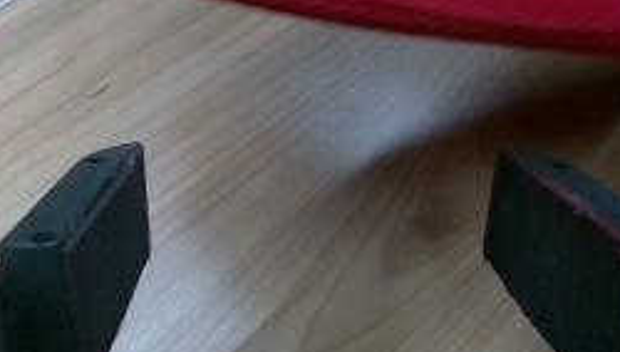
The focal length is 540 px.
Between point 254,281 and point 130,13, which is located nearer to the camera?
point 254,281

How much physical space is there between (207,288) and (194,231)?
17 mm

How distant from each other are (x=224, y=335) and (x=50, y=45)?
126 millimetres

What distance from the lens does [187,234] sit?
145 mm

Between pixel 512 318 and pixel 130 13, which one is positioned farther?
pixel 130 13

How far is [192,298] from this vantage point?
0.135 metres

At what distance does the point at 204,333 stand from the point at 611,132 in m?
0.130

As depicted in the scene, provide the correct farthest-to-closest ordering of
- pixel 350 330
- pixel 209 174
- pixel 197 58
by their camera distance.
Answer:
pixel 197 58, pixel 209 174, pixel 350 330

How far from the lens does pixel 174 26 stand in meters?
0.191

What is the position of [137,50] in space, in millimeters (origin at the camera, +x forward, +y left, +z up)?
(184, 61, 44)

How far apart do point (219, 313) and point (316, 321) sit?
0.079 ft

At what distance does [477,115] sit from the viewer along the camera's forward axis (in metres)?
0.168

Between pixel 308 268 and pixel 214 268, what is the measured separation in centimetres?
2.5

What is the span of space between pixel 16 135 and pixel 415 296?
5.13 inches

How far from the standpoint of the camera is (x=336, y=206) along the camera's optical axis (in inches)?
5.90

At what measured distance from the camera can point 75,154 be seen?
159mm

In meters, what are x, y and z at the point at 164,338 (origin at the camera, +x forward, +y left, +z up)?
(0.130, 0.036, -0.040)

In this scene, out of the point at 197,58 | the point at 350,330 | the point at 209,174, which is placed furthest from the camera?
the point at 197,58

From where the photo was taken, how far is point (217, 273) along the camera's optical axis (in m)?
0.139

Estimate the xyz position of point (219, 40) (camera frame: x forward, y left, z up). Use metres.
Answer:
(0.186, 0.032, 0.048)

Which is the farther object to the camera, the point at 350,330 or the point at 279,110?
the point at 279,110

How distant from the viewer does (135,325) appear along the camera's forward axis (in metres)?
0.131

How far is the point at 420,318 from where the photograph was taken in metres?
0.133
